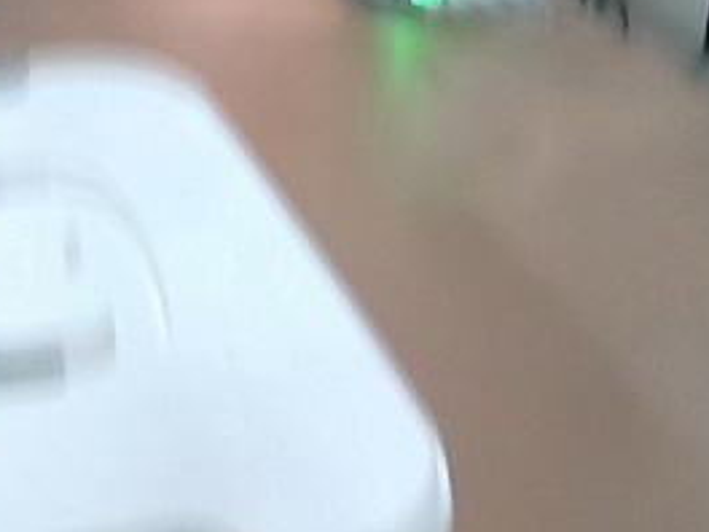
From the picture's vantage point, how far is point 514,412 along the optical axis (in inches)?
24.02

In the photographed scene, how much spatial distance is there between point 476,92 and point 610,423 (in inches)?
16.37

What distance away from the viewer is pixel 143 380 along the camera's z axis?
353mm

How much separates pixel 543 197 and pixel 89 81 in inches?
16.44

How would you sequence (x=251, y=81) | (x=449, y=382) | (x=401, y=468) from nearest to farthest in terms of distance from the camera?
1. (x=401, y=468)
2. (x=449, y=382)
3. (x=251, y=81)

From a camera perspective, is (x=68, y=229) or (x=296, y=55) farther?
(x=296, y=55)

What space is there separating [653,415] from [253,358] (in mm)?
335

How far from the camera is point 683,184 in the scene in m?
0.884

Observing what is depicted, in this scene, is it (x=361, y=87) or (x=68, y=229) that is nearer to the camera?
(x=68, y=229)

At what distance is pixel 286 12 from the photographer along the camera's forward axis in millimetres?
1034

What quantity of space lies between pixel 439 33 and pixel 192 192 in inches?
25.57

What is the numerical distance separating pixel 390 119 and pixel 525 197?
0.137 m

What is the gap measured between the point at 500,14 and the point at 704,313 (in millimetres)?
494

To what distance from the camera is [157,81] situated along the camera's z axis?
51.8cm

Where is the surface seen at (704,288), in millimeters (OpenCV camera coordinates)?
(236, 16, 759)

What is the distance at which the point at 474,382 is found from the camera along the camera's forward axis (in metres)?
0.625

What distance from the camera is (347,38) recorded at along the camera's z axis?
100.3 cm

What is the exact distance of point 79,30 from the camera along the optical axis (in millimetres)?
918

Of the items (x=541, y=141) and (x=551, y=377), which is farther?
(x=541, y=141)

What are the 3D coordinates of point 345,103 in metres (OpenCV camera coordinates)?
(-0.011, -0.136, 0.890)

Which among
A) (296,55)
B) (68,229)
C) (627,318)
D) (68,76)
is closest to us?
(68,229)

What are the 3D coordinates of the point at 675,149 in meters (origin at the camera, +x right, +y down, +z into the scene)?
(0.266, -0.098, 0.933)

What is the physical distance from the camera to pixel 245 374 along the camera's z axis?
36.6cm
